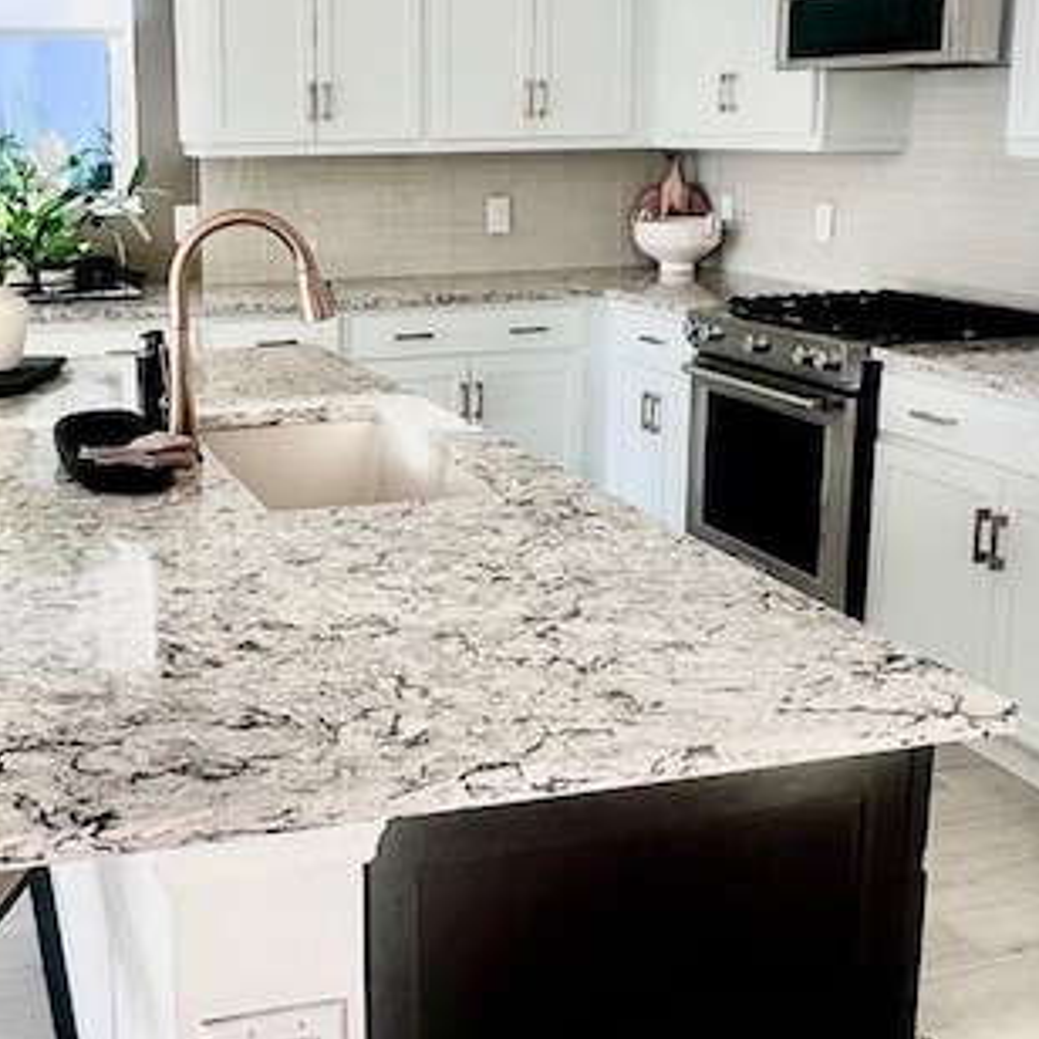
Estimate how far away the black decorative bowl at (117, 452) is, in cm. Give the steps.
Edges: (55, 451), (178, 451)
Actual size ≈ 19.5 cm
Size in pixels = 178 - 55 = 123 px
Focal length ≈ 1520 px
Depth = focal length * actual size / size in pixels = 1520 * 19.5 / 123 = 241.0 cm
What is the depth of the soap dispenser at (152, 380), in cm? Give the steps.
Edges: (152, 329), (155, 430)
Actual size ≈ 17.7 cm
Size in pixels = sqrt((155 - 152)^2 + (430 - 329)^2) = 101 px
Depth = focal length * actual size / size in pixels = 1520 * 17.7 / 101 = 266.4 cm
